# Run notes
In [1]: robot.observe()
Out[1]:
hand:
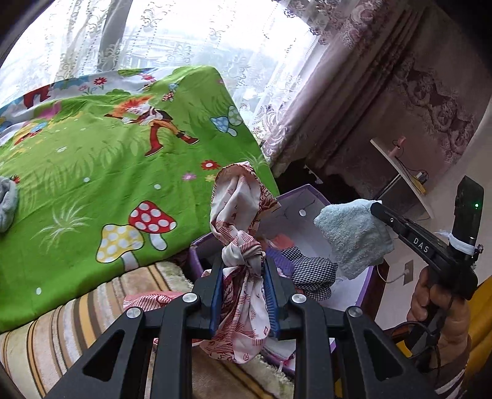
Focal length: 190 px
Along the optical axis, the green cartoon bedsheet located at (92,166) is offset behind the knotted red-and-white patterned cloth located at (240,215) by 0.106 m.
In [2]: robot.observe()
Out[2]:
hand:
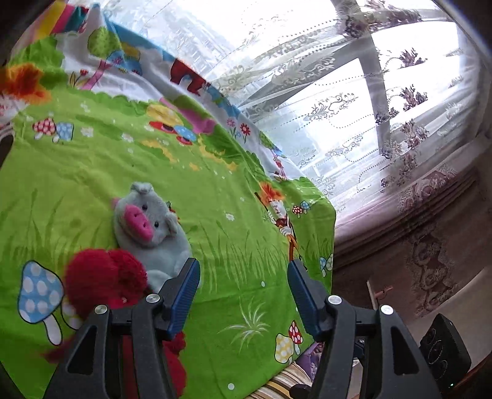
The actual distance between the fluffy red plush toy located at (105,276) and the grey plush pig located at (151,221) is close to 0.084 m.
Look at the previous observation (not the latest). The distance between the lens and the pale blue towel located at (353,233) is 0.221 m.
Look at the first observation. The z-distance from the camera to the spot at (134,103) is 0.374 m.
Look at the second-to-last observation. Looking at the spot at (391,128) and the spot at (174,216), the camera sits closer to the spot at (174,216).
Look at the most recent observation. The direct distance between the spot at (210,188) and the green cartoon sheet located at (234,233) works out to 0.085 m.
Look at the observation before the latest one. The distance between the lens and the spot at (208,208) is 0.269 m.
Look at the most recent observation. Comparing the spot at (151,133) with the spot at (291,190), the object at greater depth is the spot at (291,190).
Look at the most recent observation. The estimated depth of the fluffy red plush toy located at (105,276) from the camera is 0.091 m.
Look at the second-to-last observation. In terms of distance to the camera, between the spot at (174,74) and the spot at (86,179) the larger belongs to the spot at (174,74).
